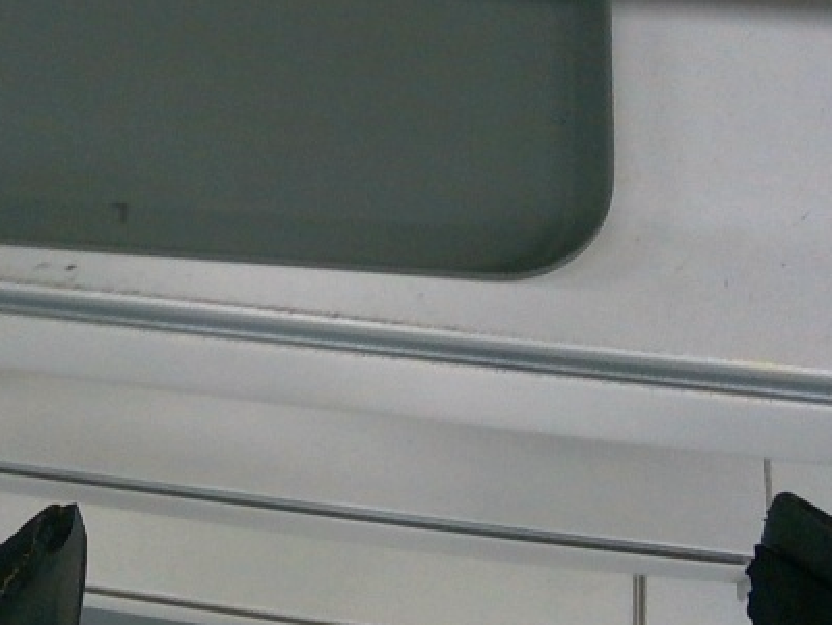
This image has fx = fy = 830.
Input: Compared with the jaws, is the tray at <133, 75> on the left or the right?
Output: left
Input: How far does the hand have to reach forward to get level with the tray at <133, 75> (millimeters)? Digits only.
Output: 214
